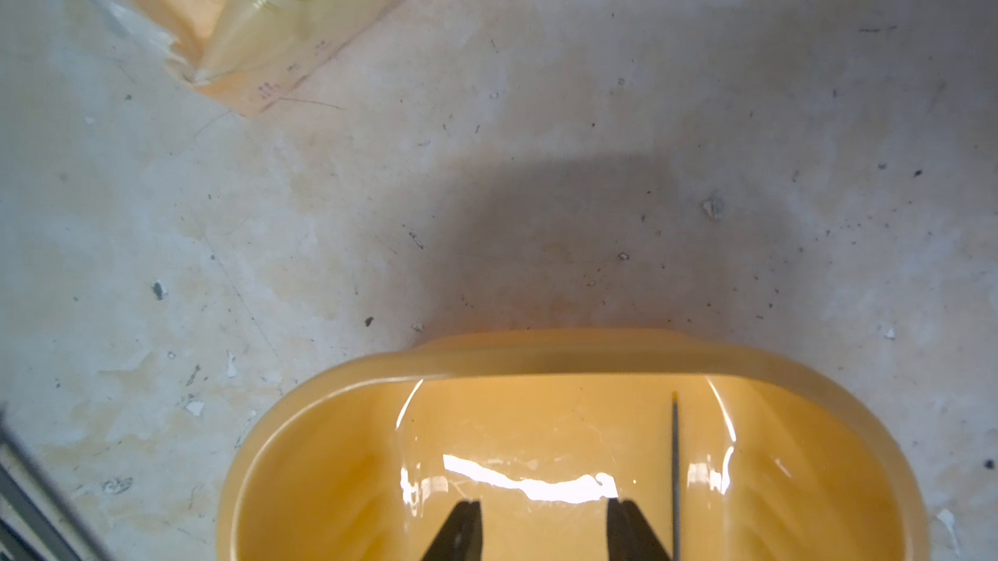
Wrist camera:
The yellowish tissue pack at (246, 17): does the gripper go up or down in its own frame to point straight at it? Up.
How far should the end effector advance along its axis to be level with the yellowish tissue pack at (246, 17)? 6.1 centimeters.
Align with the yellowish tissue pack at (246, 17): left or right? Left.
